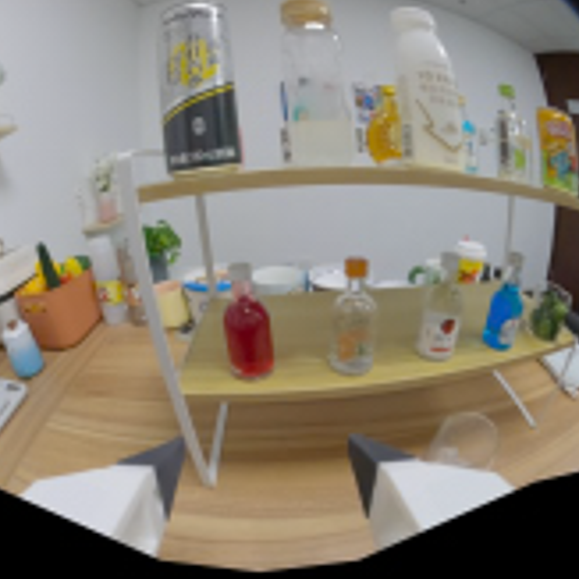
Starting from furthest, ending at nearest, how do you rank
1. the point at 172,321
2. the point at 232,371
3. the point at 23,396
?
the point at 172,321 → the point at 23,396 → the point at 232,371

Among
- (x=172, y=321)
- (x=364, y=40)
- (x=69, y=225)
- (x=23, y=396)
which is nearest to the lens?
(x=23, y=396)

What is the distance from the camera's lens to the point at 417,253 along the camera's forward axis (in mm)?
2132

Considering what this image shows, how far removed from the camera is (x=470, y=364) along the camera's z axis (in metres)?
0.255

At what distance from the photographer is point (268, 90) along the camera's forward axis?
167.4 centimetres

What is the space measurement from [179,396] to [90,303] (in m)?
0.555

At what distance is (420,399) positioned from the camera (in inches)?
16.85

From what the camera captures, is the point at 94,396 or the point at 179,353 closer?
the point at 94,396

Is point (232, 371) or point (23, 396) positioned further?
point (23, 396)

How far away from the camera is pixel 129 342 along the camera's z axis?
606 millimetres

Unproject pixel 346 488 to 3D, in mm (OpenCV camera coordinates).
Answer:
(71, 228, 300)

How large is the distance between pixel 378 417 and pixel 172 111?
1.416ft

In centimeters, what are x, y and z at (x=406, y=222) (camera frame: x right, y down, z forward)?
(83.0, -47.1, 204.2)

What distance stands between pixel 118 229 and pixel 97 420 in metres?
1.304

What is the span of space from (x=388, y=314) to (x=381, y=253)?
6.107 ft

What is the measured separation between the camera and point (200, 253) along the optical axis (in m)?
2.044

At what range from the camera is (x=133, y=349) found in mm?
583

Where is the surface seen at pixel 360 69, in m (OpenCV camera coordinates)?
(0.511, -1.455, 1.632)

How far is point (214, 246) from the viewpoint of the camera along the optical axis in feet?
6.687

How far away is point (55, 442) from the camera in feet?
1.074

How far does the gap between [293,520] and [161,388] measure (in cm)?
31.4

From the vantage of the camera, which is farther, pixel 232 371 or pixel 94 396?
pixel 94 396

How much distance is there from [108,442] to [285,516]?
0.272m
